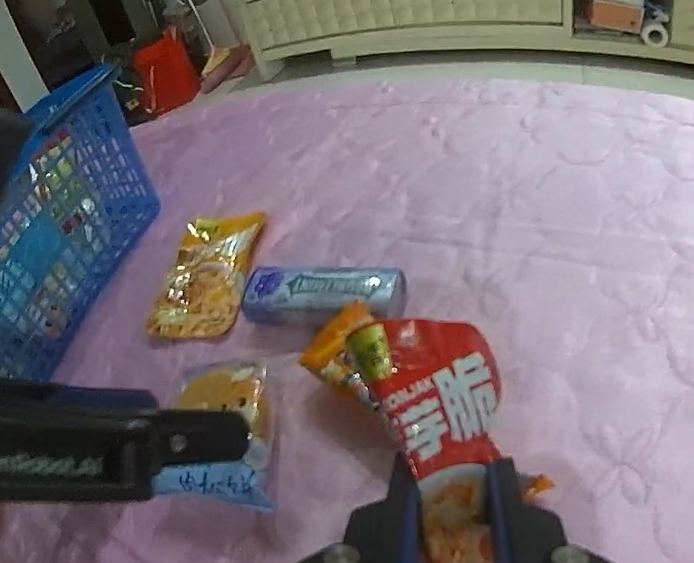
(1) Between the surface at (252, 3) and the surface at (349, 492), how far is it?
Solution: 1740 millimeters
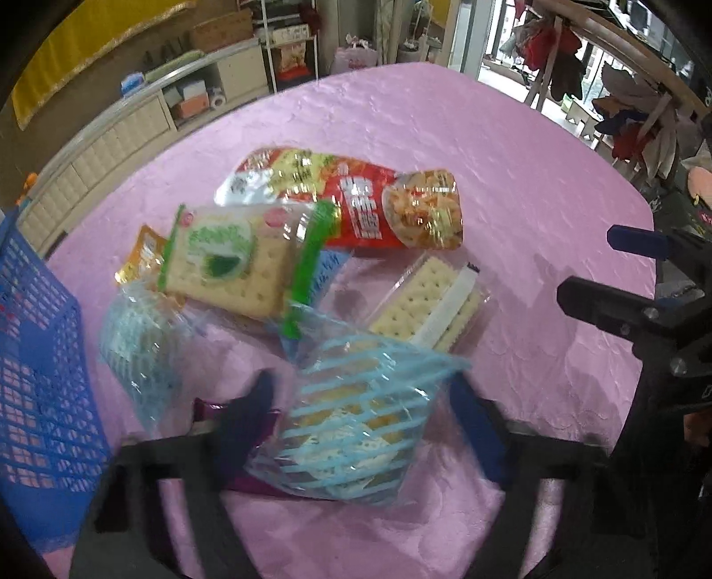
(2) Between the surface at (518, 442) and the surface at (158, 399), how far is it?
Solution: 183 millimeters
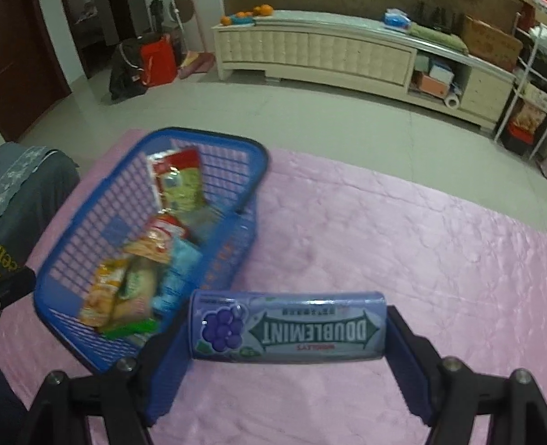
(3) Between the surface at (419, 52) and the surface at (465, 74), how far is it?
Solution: 278 millimeters
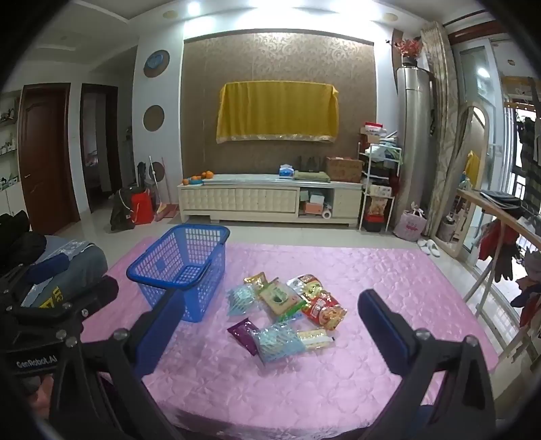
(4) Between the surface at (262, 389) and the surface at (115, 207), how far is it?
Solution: 2179 millimeters
